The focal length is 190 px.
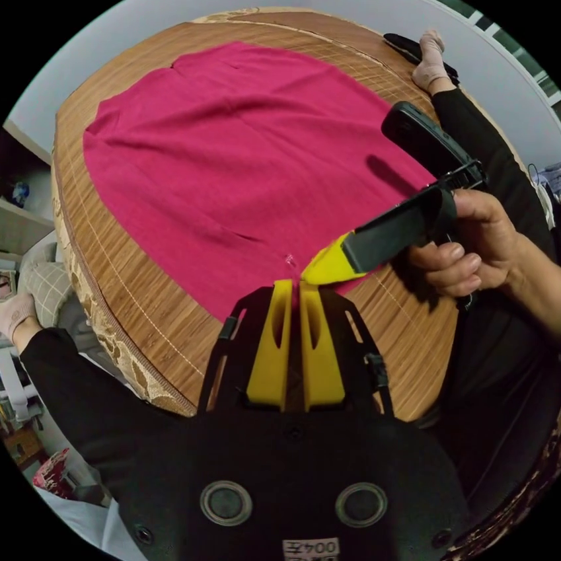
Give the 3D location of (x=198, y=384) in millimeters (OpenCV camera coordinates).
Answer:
(-114, 140, 218)

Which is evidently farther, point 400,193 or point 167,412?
point 400,193

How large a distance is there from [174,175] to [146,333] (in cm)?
24.1

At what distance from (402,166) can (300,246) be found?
0.891ft

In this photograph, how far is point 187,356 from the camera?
0.747ft

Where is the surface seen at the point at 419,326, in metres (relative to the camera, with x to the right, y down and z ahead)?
(0.242, 0.080, 0.263)

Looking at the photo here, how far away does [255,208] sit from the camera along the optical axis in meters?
0.243

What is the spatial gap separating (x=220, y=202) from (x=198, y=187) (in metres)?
0.047

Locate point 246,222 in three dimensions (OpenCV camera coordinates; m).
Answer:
(-0.046, -0.078, 0.244)

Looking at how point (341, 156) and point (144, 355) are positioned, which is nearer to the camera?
point (144, 355)

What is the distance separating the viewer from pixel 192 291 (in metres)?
0.231

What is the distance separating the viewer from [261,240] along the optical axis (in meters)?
0.245

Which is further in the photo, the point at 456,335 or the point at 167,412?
the point at 456,335

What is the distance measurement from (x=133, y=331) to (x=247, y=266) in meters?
0.198

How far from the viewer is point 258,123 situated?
0.253 meters

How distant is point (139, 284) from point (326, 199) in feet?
0.985

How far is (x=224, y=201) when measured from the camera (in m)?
0.240

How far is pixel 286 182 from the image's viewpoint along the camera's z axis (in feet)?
0.813

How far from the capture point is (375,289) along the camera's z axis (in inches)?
10.19

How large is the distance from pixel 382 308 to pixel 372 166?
0.798 feet

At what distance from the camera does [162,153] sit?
242mm
